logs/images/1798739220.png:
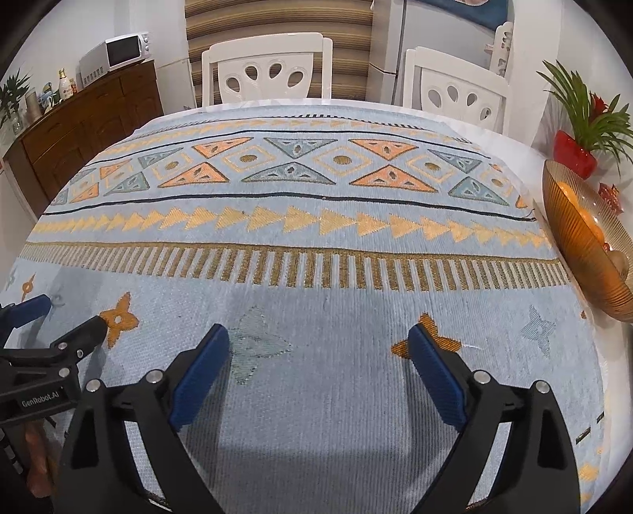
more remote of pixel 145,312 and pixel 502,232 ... Pixel 502,232
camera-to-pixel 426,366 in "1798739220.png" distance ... 8.8 cm
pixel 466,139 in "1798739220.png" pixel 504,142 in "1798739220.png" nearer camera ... Pixel 466,139 in "1798739220.png"
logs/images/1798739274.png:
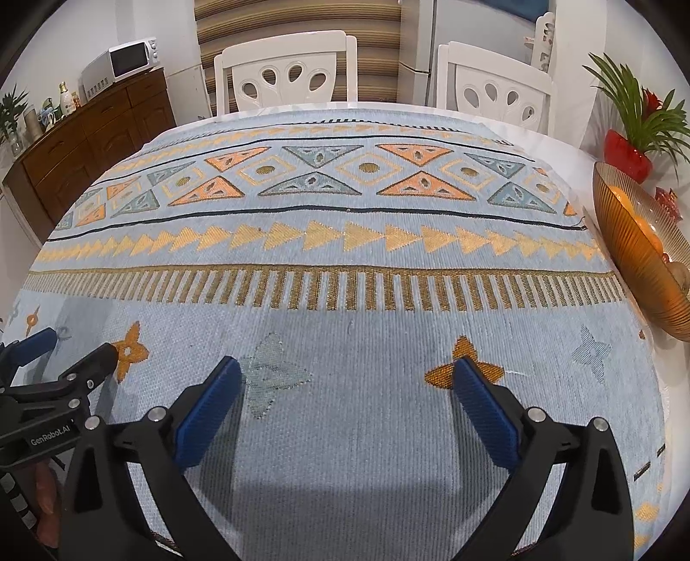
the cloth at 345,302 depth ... 14.6 cm
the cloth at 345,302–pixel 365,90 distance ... 172.1 cm
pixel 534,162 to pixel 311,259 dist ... 31.9 cm
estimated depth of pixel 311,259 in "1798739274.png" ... 16.5 cm
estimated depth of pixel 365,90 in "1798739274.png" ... 134.7 cm
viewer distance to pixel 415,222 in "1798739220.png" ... 18.4 cm
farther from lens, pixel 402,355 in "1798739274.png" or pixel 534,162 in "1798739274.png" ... Pixel 534,162 in "1798739274.png"
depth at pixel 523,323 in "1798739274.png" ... 13.3 cm
